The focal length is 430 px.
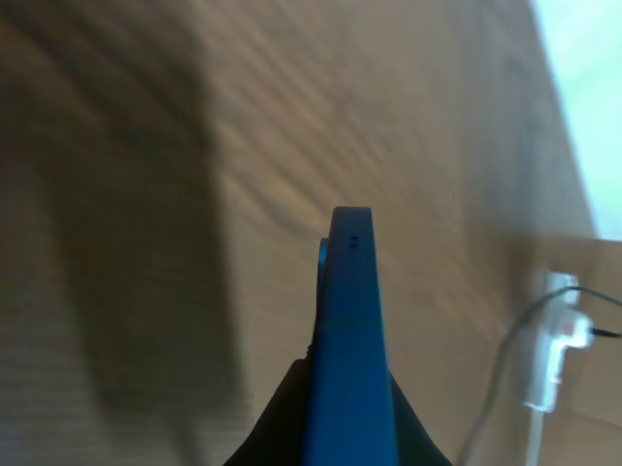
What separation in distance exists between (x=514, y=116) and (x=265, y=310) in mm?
368

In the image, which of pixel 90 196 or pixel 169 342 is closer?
pixel 90 196

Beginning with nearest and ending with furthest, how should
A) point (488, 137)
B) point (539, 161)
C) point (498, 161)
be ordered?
1. point (488, 137)
2. point (498, 161)
3. point (539, 161)

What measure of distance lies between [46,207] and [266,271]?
3.63 inches

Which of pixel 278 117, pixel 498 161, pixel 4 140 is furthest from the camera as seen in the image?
pixel 498 161

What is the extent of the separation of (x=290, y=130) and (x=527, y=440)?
2.173 feet

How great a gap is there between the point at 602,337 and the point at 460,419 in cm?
71.2

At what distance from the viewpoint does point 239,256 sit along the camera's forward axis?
0.186 meters

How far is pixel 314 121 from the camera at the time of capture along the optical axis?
0.694ft

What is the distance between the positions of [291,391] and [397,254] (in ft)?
0.709

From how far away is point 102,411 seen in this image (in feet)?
0.492

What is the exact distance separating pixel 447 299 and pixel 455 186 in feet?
0.310

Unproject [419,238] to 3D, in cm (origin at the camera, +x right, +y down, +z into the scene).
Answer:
(7.9, 0.4, 30.5)

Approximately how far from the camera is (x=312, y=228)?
22.0cm

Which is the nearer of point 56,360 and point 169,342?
point 56,360

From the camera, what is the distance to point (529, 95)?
0.462m

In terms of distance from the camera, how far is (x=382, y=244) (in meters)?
0.269

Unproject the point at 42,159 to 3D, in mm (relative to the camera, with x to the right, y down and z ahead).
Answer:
(-78, -21, 129)

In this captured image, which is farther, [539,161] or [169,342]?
[539,161]

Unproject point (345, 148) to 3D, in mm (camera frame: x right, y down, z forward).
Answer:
(19, -46, 232)

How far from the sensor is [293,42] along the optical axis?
19.6cm

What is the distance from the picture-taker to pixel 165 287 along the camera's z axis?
0.533ft

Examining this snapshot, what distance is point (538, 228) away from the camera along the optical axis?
551mm
